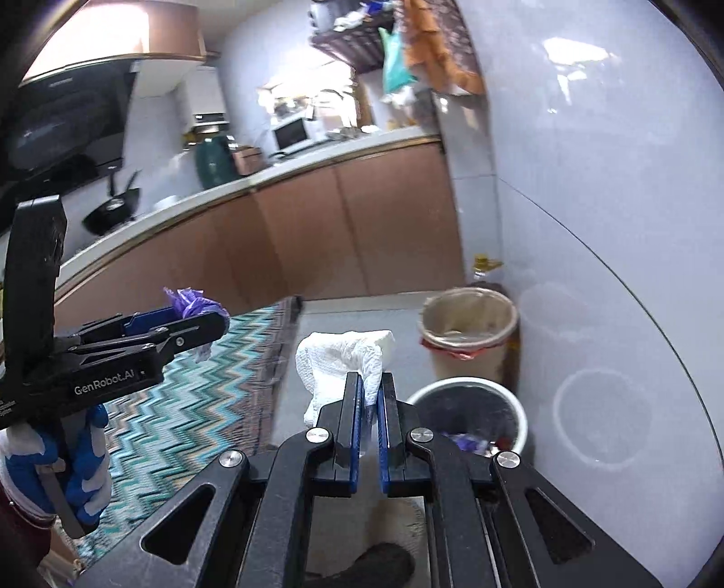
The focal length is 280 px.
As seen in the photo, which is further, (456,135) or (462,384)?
(456,135)

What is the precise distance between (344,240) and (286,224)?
0.989ft

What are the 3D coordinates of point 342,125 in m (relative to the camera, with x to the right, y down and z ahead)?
(-0.152, -1.064, 1.370)

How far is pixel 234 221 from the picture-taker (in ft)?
3.60

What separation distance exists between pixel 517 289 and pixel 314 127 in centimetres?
147.0

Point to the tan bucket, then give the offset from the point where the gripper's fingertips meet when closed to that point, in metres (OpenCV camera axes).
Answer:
(470, 326), offset (0.321, 0.021, 0.718)

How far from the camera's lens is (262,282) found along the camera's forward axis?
127.2 centimetres

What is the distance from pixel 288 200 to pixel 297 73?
3.473ft

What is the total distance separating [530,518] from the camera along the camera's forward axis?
0.138 ft

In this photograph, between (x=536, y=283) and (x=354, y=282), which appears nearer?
(x=536, y=283)

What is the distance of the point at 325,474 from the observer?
67mm

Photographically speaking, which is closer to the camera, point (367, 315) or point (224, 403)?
point (224, 403)

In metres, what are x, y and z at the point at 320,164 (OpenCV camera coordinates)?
(-0.205, -0.604, 1.055)

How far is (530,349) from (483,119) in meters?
0.68

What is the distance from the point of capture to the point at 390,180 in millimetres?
1021

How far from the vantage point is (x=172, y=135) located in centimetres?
115.8

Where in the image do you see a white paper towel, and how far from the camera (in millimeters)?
(337,358), 141 millimeters

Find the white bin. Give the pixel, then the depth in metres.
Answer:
(511, 403), 0.461 metres

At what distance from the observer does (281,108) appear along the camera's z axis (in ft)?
4.74

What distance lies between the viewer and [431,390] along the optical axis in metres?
0.55
